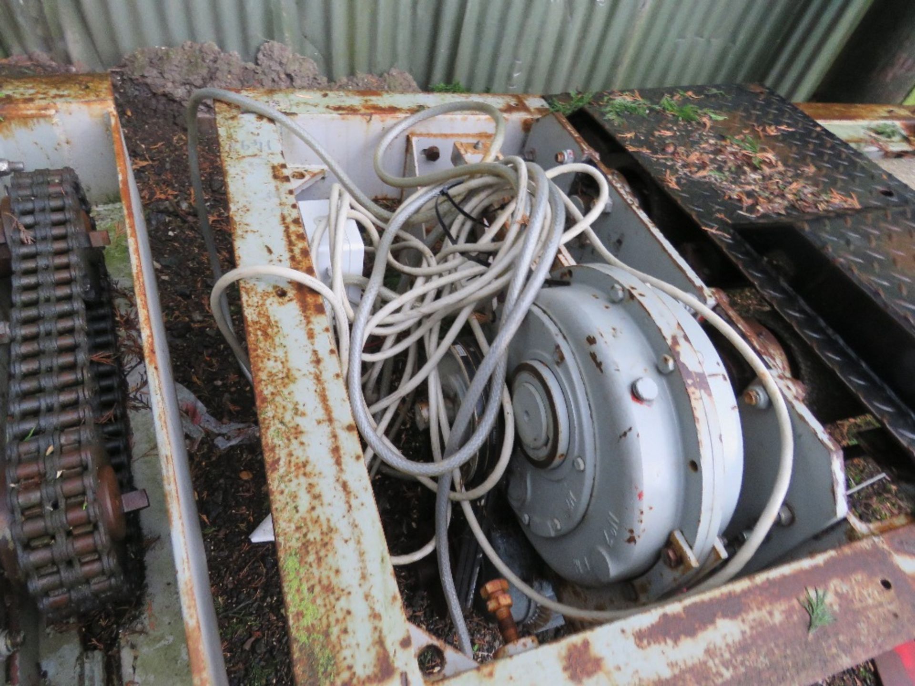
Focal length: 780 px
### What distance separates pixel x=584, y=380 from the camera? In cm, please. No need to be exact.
89

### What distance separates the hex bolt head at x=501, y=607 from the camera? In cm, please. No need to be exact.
92

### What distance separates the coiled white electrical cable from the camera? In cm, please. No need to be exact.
102

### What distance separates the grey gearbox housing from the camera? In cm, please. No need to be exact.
84

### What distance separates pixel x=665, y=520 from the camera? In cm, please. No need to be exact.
84

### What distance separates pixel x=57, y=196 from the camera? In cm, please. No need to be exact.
104

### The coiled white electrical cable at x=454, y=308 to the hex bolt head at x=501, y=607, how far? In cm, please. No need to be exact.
38

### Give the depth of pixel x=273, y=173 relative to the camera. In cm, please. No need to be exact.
102

